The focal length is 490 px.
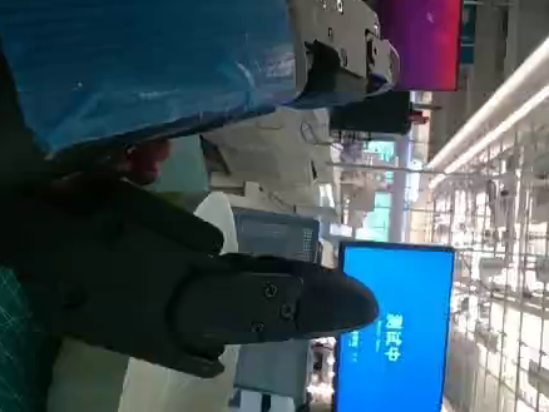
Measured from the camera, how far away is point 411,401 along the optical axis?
1.38 m

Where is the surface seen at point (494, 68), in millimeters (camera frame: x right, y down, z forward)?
(2200, -1380, 4770)

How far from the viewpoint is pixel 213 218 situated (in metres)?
0.38

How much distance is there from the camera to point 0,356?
219 mm

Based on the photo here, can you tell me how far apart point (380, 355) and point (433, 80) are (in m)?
1.18

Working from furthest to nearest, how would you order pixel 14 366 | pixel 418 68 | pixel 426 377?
pixel 418 68, pixel 426 377, pixel 14 366

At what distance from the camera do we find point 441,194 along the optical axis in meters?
5.01

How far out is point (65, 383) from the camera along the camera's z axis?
0.24 metres

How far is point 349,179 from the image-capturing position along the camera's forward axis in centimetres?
512.8

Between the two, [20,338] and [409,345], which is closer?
[20,338]

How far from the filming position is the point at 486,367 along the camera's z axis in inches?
173.33

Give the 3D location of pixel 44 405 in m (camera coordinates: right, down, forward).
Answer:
(-0.114, 0.099, 0.250)

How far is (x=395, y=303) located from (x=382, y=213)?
3.72 meters

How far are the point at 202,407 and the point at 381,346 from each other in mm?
1080

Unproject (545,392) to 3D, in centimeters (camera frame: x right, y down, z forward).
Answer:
(215.5, 148.6, 370.2)

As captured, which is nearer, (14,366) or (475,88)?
(14,366)

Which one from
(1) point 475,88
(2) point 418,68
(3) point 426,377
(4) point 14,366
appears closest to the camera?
(4) point 14,366

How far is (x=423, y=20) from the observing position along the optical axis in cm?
194.4

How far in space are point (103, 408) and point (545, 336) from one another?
4386mm

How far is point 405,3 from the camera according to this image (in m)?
1.93

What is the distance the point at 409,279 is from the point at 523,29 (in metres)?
4.08

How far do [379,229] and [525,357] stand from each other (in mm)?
1826
